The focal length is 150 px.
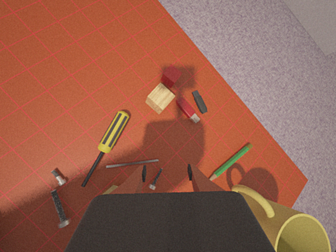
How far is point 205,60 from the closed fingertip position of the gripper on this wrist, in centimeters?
25.2

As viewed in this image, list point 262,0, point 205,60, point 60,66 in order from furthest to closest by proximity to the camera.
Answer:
point 262,0 > point 205,60 > point 60,66

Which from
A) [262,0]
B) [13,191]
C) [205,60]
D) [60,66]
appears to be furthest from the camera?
[262,0]

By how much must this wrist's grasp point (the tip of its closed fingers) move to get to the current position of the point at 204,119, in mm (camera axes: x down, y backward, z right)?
(-54, -141, 72)

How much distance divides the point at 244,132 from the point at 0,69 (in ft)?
1.38

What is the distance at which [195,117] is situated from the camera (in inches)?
11.05

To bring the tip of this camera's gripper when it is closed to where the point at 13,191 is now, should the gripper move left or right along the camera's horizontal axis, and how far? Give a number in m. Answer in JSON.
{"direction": "left", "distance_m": 0.208}

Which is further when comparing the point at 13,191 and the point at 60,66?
the point at 60,66

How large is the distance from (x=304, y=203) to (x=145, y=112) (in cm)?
183.4

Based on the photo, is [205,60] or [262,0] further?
[262,0]

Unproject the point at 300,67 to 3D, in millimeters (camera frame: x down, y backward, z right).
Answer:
(-622, -1625, 1395)

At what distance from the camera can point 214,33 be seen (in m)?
1.40

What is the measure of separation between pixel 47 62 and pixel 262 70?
1.72 m

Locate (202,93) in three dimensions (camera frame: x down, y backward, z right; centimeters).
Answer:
(-6.4, -30.4, 6.9)

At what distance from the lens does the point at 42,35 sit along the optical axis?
0.24 meters

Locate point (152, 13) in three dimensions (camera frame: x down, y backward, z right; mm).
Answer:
(-219, -301, -31)

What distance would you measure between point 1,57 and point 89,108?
0.464ft

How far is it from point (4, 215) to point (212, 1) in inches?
74.49

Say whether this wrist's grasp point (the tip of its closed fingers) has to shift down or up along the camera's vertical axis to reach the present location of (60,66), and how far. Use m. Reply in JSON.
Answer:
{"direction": "up", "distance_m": 0.138}

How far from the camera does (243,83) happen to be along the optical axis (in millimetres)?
1404

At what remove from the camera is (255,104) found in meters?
1.41

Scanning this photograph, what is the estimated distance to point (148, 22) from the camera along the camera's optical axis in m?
0.30

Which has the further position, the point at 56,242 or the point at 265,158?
the point at 265,158

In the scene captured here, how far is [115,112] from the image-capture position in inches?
10.11

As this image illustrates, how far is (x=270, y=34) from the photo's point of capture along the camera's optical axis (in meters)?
1.58

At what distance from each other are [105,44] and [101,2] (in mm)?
81

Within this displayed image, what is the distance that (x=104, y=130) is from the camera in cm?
24.9
